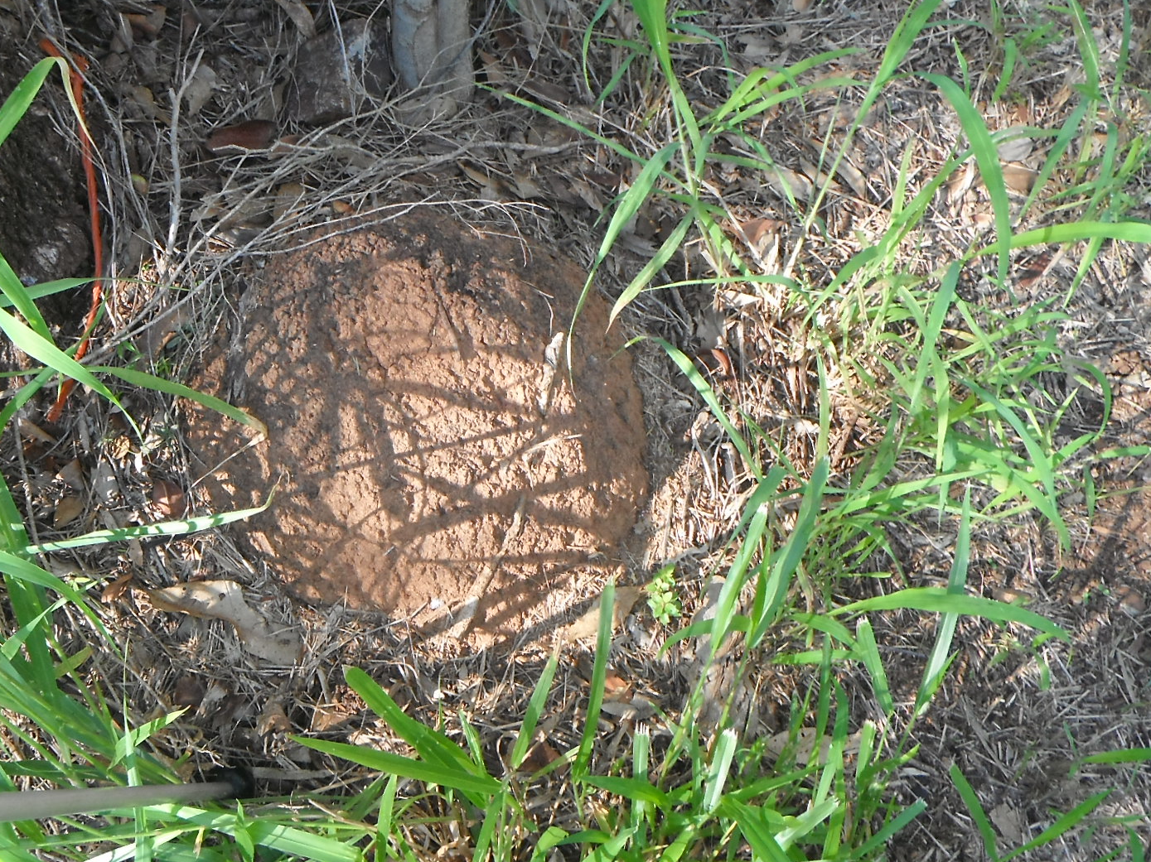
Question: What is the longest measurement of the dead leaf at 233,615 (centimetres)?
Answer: 10.3 centimetres.

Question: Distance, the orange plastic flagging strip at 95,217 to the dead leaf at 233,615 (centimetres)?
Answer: 28.2 centimetres.

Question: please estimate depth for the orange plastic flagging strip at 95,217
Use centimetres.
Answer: 77.8 centimetres.

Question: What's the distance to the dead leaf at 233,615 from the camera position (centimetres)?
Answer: 73.4 centimetres.

